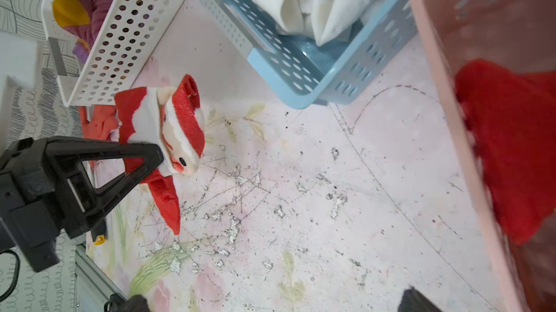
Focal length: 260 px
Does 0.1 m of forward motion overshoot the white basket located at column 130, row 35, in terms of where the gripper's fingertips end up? no
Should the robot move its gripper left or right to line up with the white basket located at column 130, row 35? left
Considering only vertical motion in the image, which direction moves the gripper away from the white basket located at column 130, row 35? down
